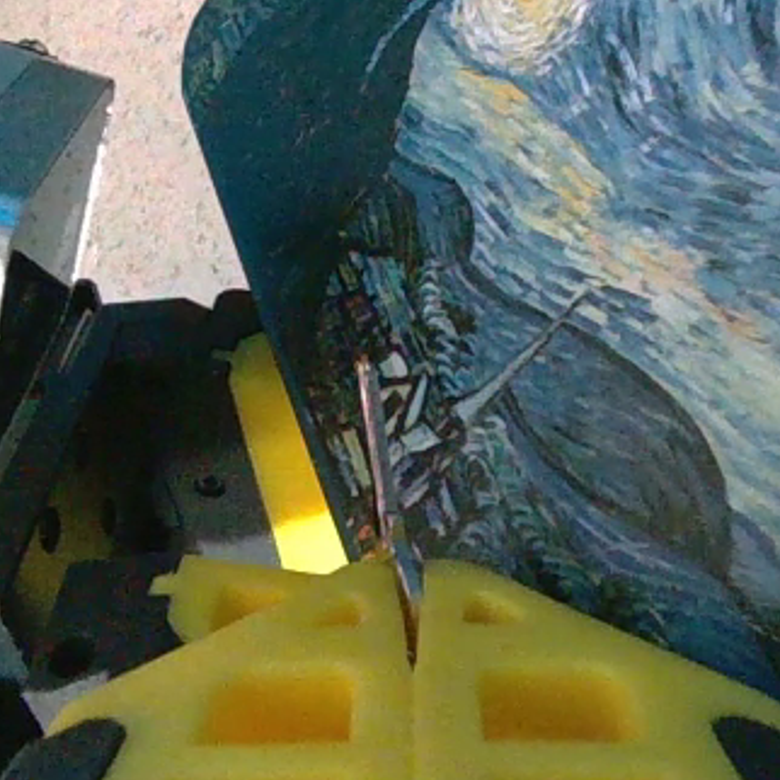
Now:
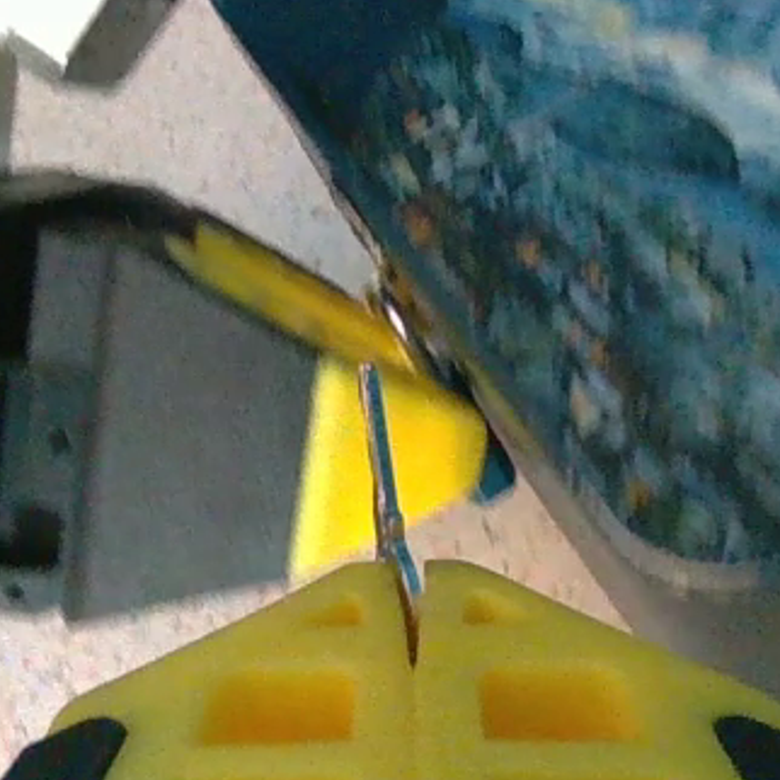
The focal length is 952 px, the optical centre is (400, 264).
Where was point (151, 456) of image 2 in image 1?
out of view
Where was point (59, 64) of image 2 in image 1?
moved
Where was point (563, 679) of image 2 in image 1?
on the gripper
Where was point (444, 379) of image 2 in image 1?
out of view
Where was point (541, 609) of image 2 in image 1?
on the gripper
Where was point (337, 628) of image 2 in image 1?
on the gripper
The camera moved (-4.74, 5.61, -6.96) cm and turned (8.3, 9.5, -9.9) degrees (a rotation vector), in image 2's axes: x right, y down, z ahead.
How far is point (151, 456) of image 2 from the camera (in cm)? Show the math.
Same point in image 1: out of view, so can't triangulate
Depth by eye ≈ 14.2 cm
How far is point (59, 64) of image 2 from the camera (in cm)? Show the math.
Same point in image 1: it moved, so can't triangulate
Depth by eye ≈ 14.5 cm
